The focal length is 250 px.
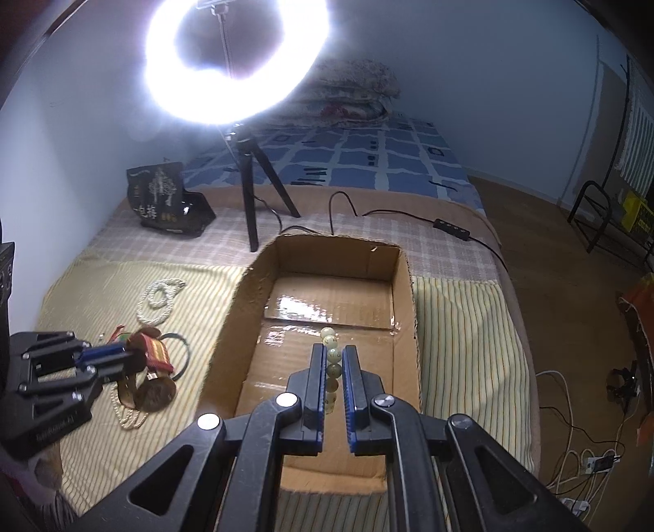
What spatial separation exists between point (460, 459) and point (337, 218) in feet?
1.41

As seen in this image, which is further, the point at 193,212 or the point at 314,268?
the point at 193,212

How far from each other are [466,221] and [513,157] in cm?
139.6

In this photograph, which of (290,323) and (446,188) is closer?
(290,323)

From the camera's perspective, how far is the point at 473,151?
4.135 ft

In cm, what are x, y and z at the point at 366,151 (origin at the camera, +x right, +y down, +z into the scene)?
(11.9, -43.5, 73.3)

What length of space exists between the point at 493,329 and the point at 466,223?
0.838 ft

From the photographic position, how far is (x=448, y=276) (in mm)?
341

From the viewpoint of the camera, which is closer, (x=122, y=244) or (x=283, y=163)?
(x=122, y=244)

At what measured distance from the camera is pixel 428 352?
263 millimetres

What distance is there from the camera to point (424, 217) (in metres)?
0.44

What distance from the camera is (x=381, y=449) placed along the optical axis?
0.200 ft

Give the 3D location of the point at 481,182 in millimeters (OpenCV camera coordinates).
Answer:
(1000, -677, 1340)

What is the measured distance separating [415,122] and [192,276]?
1.34 meters

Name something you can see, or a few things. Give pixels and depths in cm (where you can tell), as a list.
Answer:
- watch [157,393]
- box floor [368,295]: 31.7 cm
- cream bead bracelet [332,356]

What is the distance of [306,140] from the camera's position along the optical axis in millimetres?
817

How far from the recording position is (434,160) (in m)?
0.71

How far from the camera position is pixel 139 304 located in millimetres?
319
